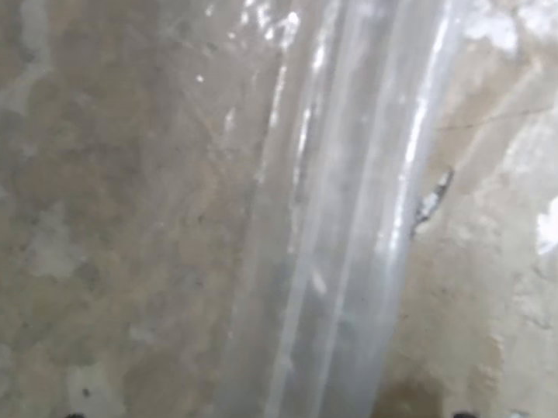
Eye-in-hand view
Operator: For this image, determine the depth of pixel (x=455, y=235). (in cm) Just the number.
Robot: 9.9
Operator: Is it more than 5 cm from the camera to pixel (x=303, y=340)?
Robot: Yes
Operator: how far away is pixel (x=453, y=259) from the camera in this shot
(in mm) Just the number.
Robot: 100
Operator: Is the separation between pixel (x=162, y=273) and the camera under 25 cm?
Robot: Yes
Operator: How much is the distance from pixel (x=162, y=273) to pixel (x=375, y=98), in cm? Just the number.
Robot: 5.2
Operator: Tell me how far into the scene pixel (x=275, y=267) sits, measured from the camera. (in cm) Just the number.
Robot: 10.3
